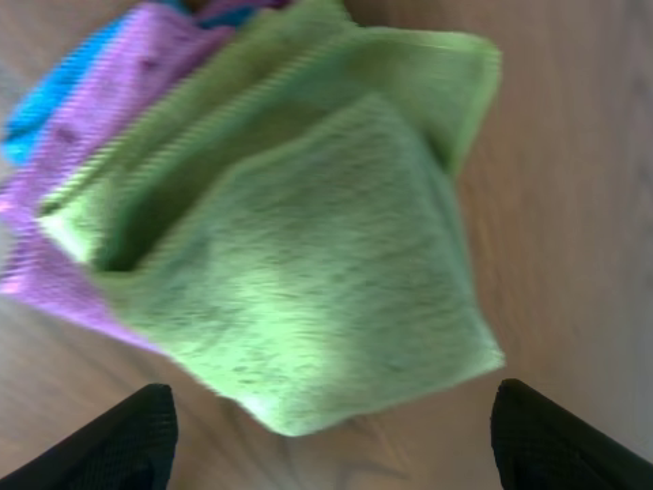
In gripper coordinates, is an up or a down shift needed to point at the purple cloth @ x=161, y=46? up
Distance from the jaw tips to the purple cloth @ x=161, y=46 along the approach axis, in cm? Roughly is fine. around 9cm
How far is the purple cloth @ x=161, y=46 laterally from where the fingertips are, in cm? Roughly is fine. 6cm left
